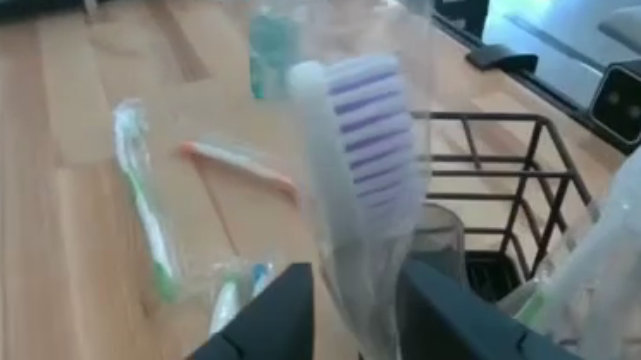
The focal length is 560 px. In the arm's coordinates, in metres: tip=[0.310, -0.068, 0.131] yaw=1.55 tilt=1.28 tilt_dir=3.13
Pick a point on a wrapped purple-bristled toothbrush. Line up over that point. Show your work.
Wrapped purple-bristled toothbrush: pixel (357, 147)
Spot straight below the gripper: (360, 276)
Error right in the picture ≈ 0.000 m
Error up in the picture ≈ 0.005 m
Picture right, in the arm's axes = (cos(yaw), sin(yaw)) = (cos(1.55), sin(1.55)) = (0.021, 1.000)
Picture up, in the arm's axes = (-sin(yaw), cos(yaw)) = (-1.000, 0.021)
Move = error right × picture right + error up × picture up = 0.000 × (0.021, 1.000) + 0.005 × (-1.000, 0.021) = (-0.005, 0.000) m
New position = tip + move = (0.310, -0.068) + (-0.005, 0.000) = (0.305, -0.068) m
Length of the move = √((-0.005)² + 0.000²) = 0.005 m
Lined up before moving (within 0.02 m)? 0.005 < 0.02, so yes
